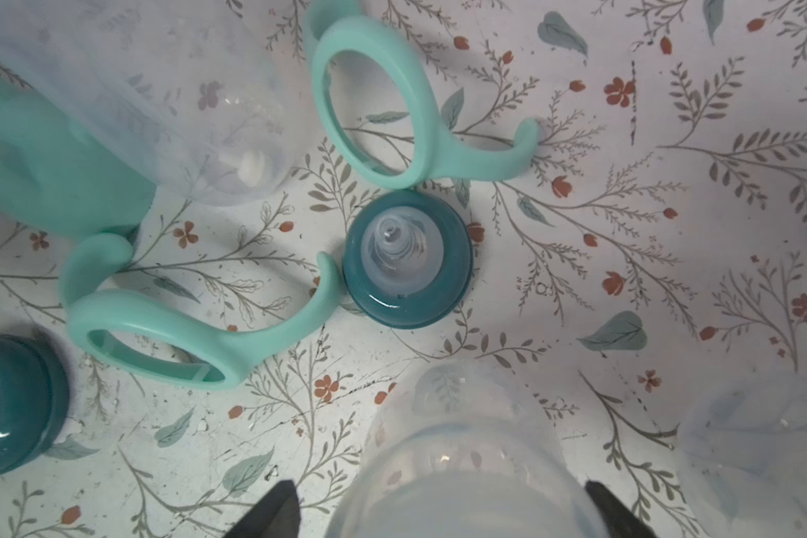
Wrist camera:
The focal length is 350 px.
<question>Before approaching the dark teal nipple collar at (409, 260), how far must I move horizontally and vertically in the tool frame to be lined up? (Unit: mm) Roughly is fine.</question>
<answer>left: 16 mm; up: 33 mm</answer>
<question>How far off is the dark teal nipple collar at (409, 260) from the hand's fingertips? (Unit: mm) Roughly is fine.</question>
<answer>99 mm</answer>
